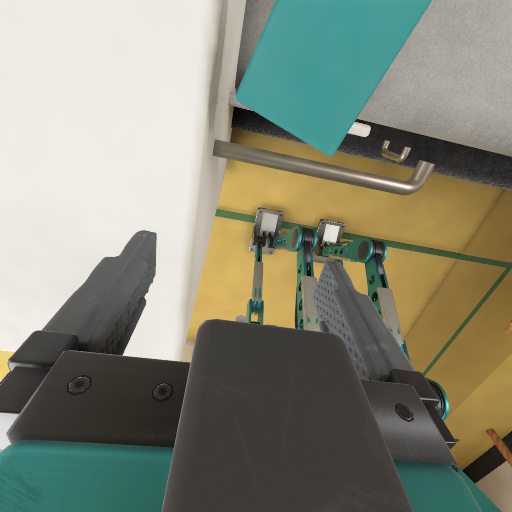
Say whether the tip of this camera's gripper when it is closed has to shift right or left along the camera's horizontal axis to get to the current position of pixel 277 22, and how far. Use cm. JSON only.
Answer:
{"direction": "right", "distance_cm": 2.0}

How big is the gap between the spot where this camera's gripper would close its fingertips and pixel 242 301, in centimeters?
126.3

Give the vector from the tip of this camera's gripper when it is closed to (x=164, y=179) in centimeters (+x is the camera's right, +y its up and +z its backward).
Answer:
(-5.3, 5.8, -2.6)

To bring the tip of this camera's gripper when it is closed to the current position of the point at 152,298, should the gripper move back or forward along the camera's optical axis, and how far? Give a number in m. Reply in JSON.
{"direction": "forward", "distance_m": 0.077}

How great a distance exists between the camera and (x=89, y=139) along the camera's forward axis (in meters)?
0.17

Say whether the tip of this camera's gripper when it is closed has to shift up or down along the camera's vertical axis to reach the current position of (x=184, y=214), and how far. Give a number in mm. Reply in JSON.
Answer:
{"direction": "up", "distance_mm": 37}

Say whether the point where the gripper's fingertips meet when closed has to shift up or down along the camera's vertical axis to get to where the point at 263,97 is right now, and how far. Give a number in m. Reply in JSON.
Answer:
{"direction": "up", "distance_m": 0.097}

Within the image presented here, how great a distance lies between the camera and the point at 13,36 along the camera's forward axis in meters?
0.14

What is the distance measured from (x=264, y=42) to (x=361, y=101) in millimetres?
63

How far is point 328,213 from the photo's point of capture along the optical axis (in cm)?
117.1

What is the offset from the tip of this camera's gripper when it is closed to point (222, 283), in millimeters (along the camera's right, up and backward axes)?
(-156, -129, -1178)

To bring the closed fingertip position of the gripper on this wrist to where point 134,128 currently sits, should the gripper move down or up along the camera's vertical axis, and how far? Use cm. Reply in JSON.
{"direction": "up", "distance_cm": 8.5}

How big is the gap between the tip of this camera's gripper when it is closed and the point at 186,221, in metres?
0.07

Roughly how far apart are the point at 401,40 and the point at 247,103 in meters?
0.09

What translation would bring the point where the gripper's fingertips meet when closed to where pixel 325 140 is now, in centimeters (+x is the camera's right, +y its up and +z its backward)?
(5.2, 7.8, -1.0)

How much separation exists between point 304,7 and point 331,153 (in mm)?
73

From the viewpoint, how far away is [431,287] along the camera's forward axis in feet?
4.61

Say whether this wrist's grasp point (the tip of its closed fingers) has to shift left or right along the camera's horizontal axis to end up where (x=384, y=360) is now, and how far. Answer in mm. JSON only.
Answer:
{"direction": "right", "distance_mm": 56}

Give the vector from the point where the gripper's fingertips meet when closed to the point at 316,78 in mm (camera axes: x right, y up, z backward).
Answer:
(42, 105, 7)

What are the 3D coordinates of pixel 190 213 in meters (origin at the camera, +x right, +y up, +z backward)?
(-0.048, 0.031, -0.198)
